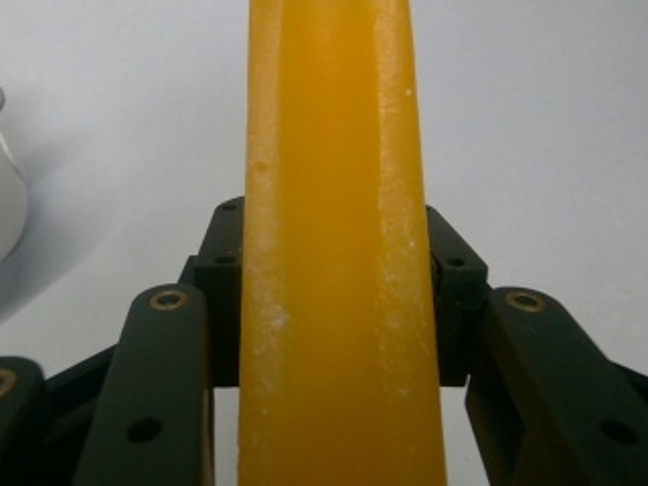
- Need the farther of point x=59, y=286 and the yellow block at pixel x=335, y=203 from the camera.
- Looks like point x=59, y=286.
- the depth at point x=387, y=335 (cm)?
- I'd estimate 6.3 cm.
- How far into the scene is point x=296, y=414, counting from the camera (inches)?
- 2.3 in from the camera.
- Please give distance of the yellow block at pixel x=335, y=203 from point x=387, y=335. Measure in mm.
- That's roughly 21 mm.
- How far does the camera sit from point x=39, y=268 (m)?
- Looks like 0.204 m.
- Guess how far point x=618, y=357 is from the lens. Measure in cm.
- 21.9 cm, roughly.
